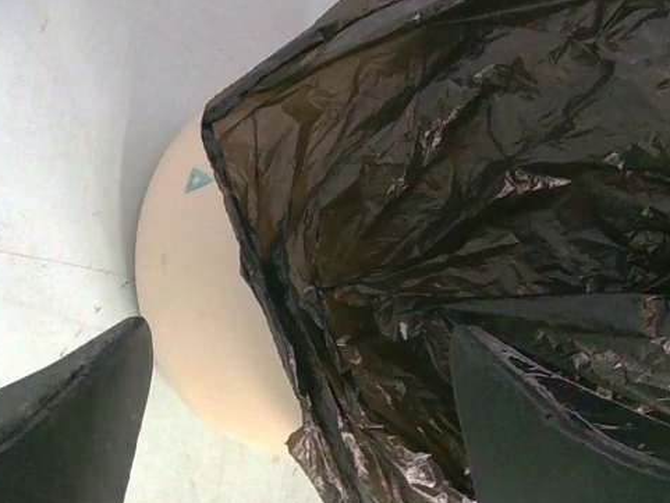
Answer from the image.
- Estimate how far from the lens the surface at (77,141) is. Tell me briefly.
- Around 28.0 centimetres.
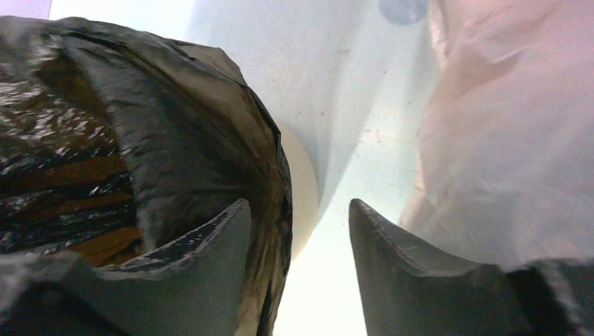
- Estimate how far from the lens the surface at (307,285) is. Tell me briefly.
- Around 35.9 centimetres.
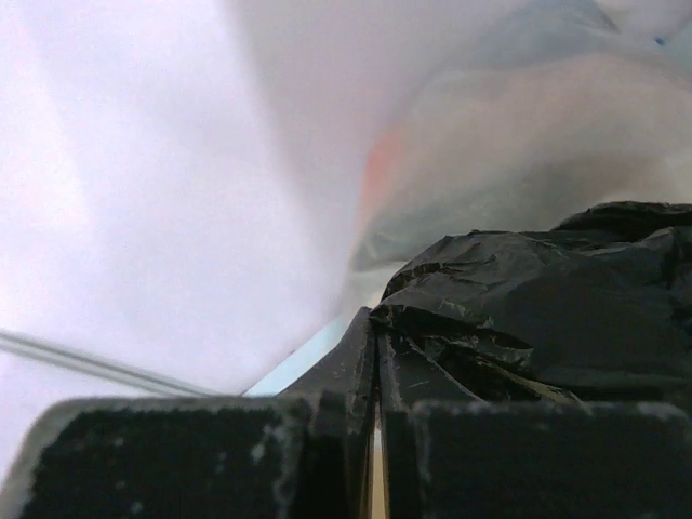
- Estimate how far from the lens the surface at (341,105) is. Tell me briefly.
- Around 61.8 centimetres.
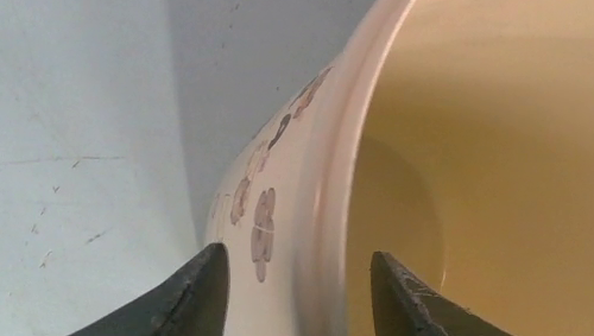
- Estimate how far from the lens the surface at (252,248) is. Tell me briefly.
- Around 19.4 centimetres.
